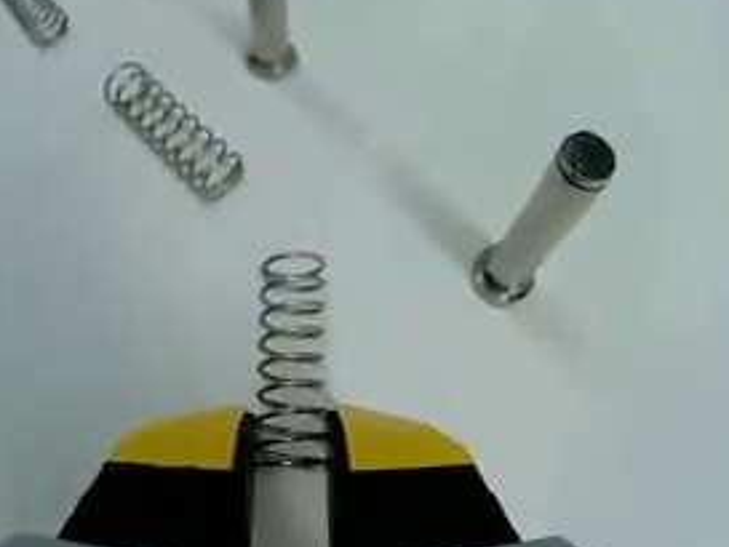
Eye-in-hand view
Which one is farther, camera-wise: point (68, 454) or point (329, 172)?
point (329, 172)
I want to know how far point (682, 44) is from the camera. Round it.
0.20 m
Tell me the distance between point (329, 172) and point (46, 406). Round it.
0.10 m
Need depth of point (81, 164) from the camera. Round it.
0.15 m
